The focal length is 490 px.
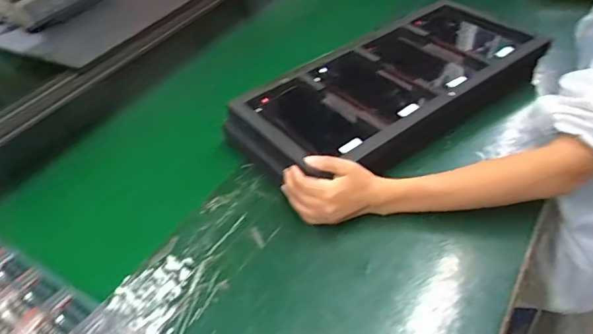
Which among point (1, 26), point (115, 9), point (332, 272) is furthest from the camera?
point (115, 9)

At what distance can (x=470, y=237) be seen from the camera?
0.587 metres

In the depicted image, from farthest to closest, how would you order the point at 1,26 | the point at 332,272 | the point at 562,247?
the point at 1,26 → the point at 562,247 → the point at 332,272

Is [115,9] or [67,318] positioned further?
[115,9]

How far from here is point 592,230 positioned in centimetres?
75.5

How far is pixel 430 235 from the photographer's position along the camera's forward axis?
23.26 inches

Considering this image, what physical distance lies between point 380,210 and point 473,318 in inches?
6.59

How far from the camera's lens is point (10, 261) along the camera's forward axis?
58.1 centimetres

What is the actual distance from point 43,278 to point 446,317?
45.2 centimetres

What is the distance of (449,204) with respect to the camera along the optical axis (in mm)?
603

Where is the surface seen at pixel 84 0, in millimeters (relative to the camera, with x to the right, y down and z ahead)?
(-512, -400, 1174)

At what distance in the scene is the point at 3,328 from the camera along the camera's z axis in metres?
0.519

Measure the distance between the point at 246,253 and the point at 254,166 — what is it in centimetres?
14.7

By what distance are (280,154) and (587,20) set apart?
47.7cm

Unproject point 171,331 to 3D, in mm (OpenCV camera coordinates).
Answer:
(-135, 177, 525)

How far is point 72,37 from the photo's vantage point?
1.186 m

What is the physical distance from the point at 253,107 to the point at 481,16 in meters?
0.452

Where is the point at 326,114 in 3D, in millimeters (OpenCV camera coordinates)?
(43, -75, 696)

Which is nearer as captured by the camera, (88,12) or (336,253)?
(336,253)

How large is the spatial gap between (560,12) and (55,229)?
4.982 ft

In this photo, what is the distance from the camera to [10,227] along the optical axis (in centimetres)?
146.0

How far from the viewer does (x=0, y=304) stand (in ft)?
1.761

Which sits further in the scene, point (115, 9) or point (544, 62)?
point (115, 9)
